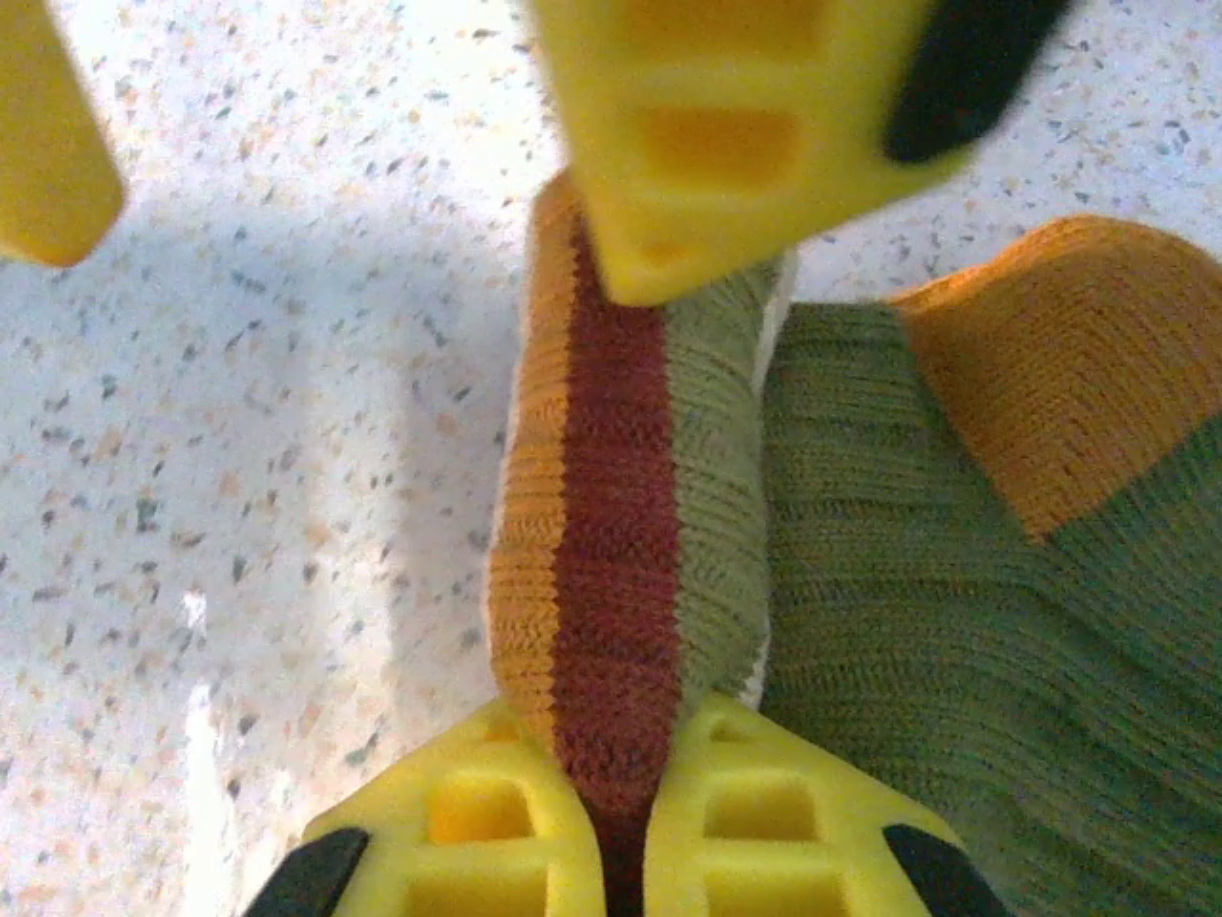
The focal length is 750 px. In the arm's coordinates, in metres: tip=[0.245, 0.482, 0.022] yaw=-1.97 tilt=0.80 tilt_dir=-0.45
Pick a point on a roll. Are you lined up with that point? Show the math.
Roll: pixel (611, 516)
Spot straight below the gripper: (620, 742)
Error right in the image ≈ -0.002 m
Error up in the image ≈ 0.021 m
Image right, in the arm's axes = (cos(yaw), sin(yaw)) = (cos(-1.97), sin(-1.97)) = (-0.389, -0.921)
Image up, in the arm's axes = (-sin(yaw), cos(yaw)) = (0.921, -0.389)
Move = error right · image right + error up · image up = -0.002 · (-0.389, -0.921) + 0.021 · (0.921, -0.389) = (0.020, -0.006) m
New position = tip + move = (0.245, 0.482) + (0.020, -0.006) = (0.265, 0.476) m
Length of the move = √(0.020² + (-0.006)²) = 0.021 m
Lined up (within 0.02 m)? 0.021 ≥ 0.02, so no
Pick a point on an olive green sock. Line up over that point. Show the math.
Olive green sock: pixel (898, 631)
Spot straight below the gripper: (620, 742)
Error right in the image ≈ 0.038 m
Error up in the image ≈ 0.014 m
Image right, in the arm's axes = (cos(yaw), sin(yaw)) = (cos(-1.97), sin(-1.97)) = (-0.389, -0.921)
Image up, in the arm's axes = (-sin(yaw), cos(yaw)) = (0.921, -0.389)
Move = error right · image right + error up · image up = 0.038 · (-0.389, -0.921) + 0.014 · (0.921, -0.389) = (-0.002, -0.040) m
New position = tip + move = (0.245, 0.482) + (-0.002, -0.040) = (0.243, 0.442) m
Length of the move = √((-0.002)² + (-0.040)²) = 0.040 m
Already lined up (within 0.02 m)? 0.040 ≥ 0.02, so no
